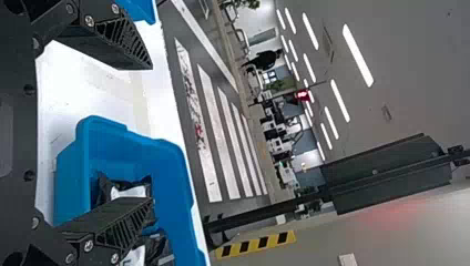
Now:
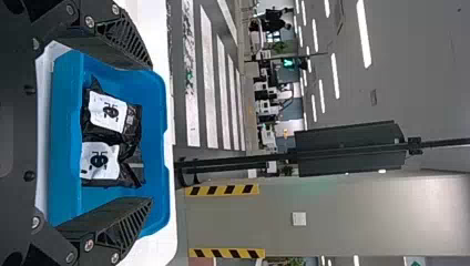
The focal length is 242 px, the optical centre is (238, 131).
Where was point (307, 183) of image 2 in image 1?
[347, 218]
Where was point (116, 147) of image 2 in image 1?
[140, 249]
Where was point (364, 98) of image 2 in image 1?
[376, 115]
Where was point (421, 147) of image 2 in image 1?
[466, 156]
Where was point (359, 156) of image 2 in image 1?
[398, 179]
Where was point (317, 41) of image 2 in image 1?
[313, 72]
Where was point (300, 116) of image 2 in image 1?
[315, 147]
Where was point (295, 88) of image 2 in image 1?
[302, 120]
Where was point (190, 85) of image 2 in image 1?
[201, 140]
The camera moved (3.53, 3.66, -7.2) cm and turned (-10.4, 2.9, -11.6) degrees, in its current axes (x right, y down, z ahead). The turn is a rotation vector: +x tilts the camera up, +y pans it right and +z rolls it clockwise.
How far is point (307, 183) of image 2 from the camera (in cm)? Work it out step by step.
Same point in image 1: (347, 218)
Lens distortion: small
With the camera's turn undone = (347, 218) rotated by (10.4, -2.9, 11.6) degrees = (313, 187)
Shift in x = 313 - 307 = 6 px, too small to triangulate
Depth by eye ≈ 234.4 cm
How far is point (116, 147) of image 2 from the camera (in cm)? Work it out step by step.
Same point in image 1: (140, 249)
Lens distortion: small
With the camera's turn undone = (140, 249) rotated by (10.4, -2.9, 11.6) degrees = (115, 179)
Shift in y = 179 - 147 = 32 px
Pixels from centre = 179 - 131 = 48 px
Depth = (focal length × move down - pixels from centre × move ahead) / shift = (242 × 3.66 - 48 × (-7.2)) / 32 = (885.72 - (-345.6)) / 32 = 1231.32 / 32 = 38.5 cm
